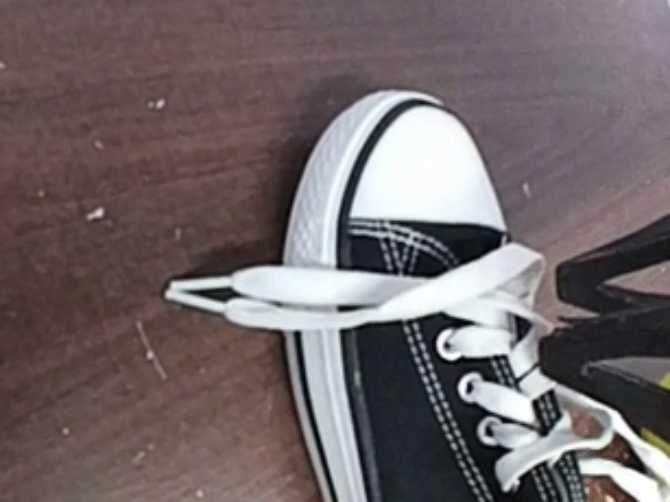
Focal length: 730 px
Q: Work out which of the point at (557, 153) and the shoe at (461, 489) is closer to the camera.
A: The shoe at (461, 489)
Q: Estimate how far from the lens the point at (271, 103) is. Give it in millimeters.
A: About 268 mm
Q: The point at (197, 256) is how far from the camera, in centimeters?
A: About 23 cm
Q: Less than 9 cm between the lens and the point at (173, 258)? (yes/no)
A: No
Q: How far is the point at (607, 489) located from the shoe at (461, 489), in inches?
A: About 6 in
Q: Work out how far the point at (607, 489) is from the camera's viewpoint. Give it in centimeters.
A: About 34 cm
